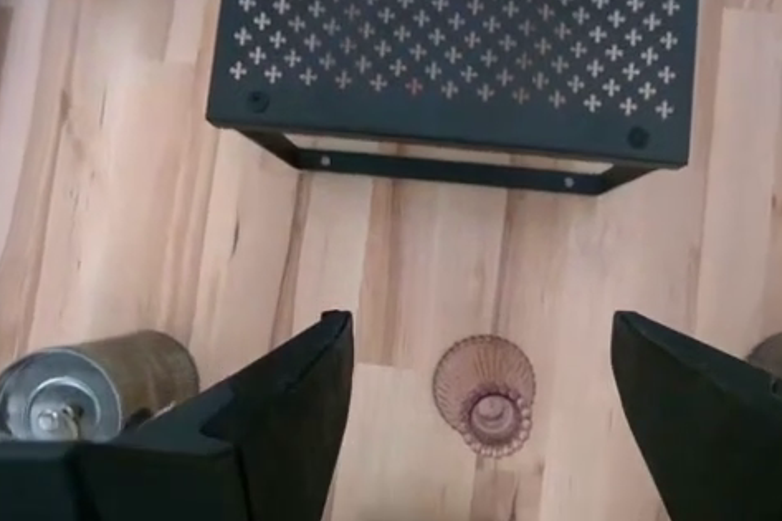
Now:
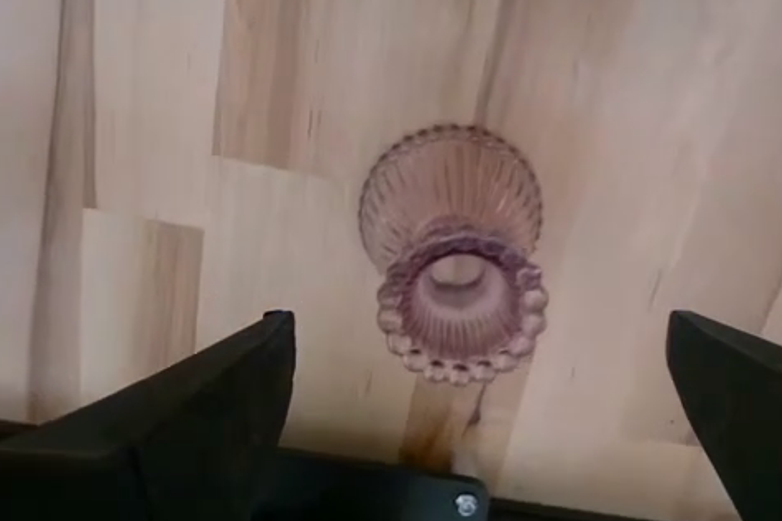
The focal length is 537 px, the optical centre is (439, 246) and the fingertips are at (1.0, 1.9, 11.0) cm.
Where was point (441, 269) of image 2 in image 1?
[483, 406]
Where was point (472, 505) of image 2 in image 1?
out of view
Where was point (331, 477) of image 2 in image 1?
out of view
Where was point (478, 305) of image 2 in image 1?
[502, 425]
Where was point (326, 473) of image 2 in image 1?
out of view
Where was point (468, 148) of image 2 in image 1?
[490, 346]
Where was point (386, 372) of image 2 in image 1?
[454, 486]
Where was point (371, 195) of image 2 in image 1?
[440, 376]
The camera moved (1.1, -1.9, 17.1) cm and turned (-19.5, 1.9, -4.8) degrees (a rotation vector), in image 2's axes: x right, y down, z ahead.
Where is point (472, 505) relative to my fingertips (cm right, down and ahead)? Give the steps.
Same point in image 1: out of view, so can't triangulate
Depth ≈ 21.4 cm
Right of the camera = (x - centre x) · depth / focal length = (472 - 439) · 21.4 / 537 = 1.3 cm
Down from the camera = (y - centre y) · depth / focal length = (505 - 246) · 21.4 / 537 = 10.3 cm
Offset = (right, down, depth) - fingertips = (1.3, 10.3, 21.4) - (1.0, 1.9, 11.0) = (0.3, 8.4, 10.4) cm
Is that point where the fingertips would close? no
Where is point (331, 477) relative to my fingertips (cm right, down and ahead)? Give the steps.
Same point in image 1: out of view, so can't triangulate
Depth ≈ 21.3 cm
Right of the camera = (x - centre x) · depth / focal length = (331 - 439) · 21.3 / 537 = -4.3 cm
Down from the camera = (y - centre y) · depth / focal length = (477 - 246) · 21.3 / 537 = 9.2 cm
Offset = (right, down, depth) - fingertips = (-4.3, 9.2, 21.3) - (1.0, 1.9, 11.0) = (-5.3, 7.3, 10.3) cm
Is that point where the fingertips would close? no
